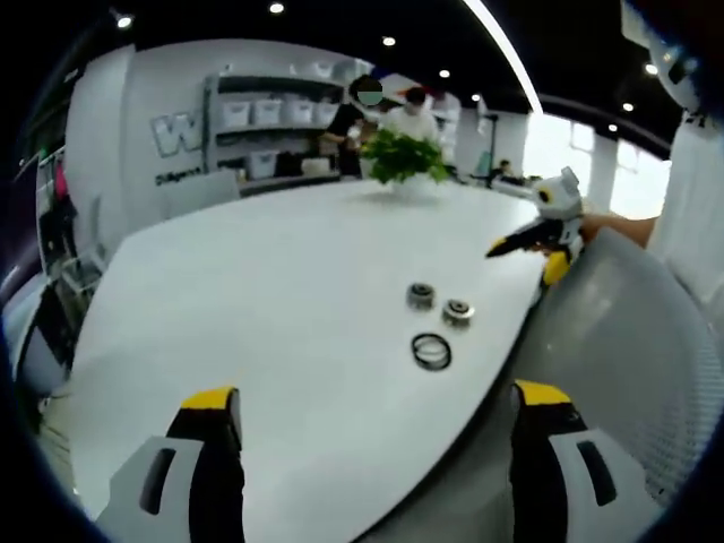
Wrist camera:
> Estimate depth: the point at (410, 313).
32.1 cm.
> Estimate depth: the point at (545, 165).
348.1 cm.
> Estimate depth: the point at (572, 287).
26.1 cm.
